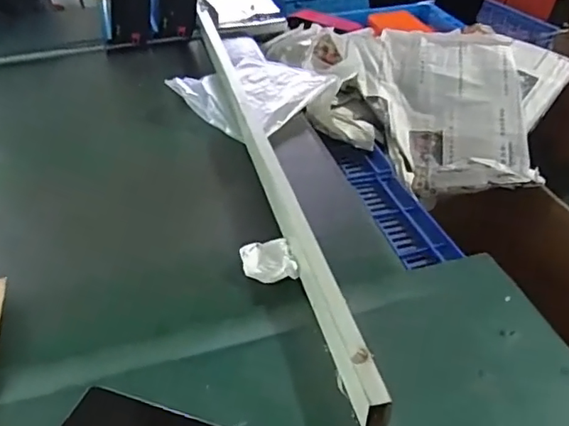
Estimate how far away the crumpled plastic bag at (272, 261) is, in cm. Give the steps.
Endpoints: (243, 271), (296, 261)
Physical size ≈ 6.0 cm
Apparent size = √((296 - 243)² + (271 - 261)²) = 54 px
Focal length ≈ 540 px
Depth = focal length × physical size / apparent size = 540 × 6.0 / 54 = 60.0 cm
